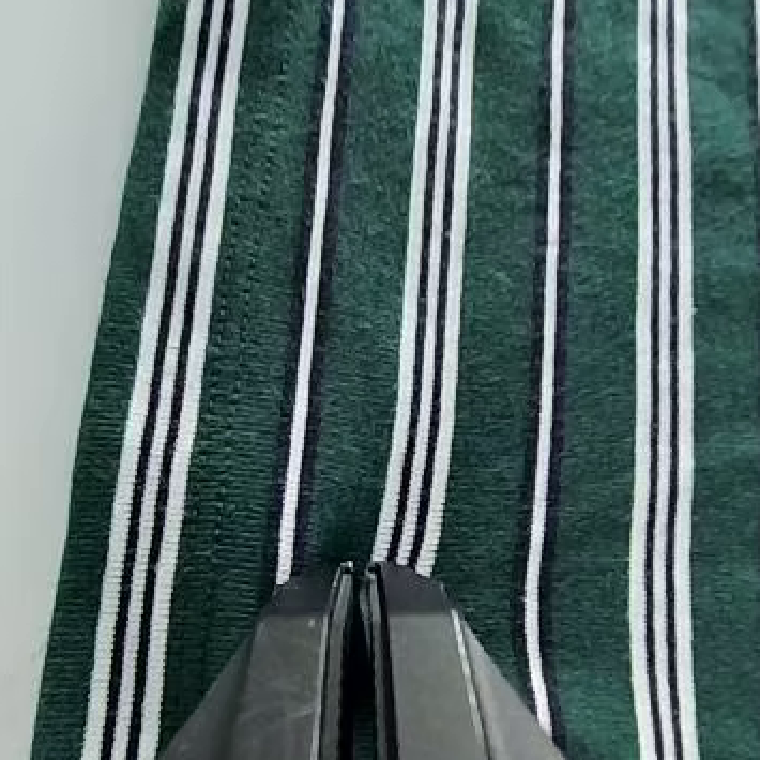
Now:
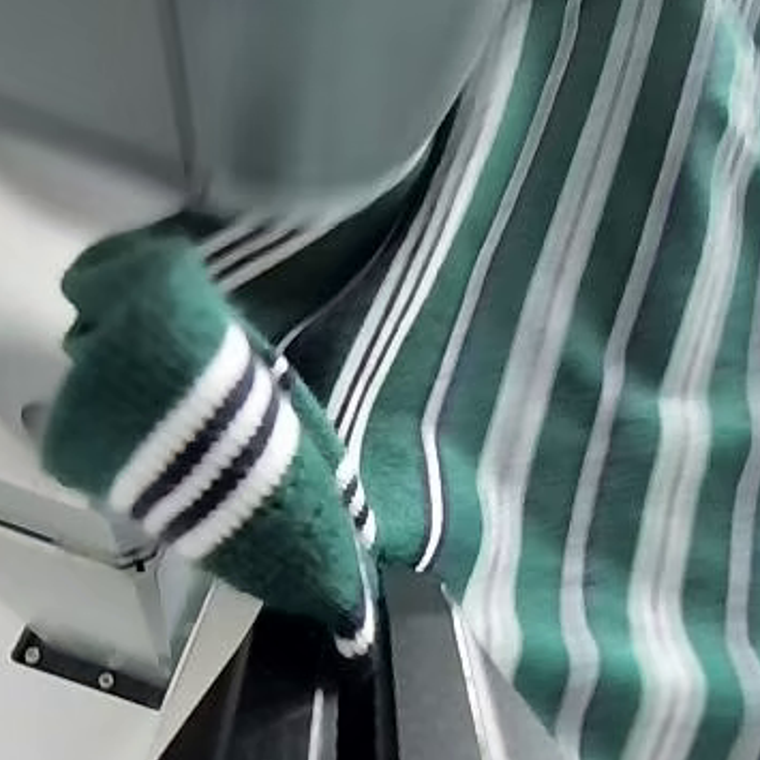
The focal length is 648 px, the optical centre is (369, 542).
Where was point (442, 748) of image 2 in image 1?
on the gripper
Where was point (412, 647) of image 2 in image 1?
on the gripper
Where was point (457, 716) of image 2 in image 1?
on the gripper
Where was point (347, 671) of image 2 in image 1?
on the gripper
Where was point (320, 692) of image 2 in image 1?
on the gripper
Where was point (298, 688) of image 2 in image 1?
on the gripper
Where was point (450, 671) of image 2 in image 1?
on the gripper
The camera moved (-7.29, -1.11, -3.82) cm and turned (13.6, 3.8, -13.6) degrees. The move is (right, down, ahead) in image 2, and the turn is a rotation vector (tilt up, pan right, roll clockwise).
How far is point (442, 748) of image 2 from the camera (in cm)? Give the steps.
In image 1: it moves with the camera, so can't triangulate
Depth ≈ 6.0 cm
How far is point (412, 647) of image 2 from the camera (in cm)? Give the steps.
In image 1: it moves with the camera, so can't triangulate
Depth ≈ 6.9 cm
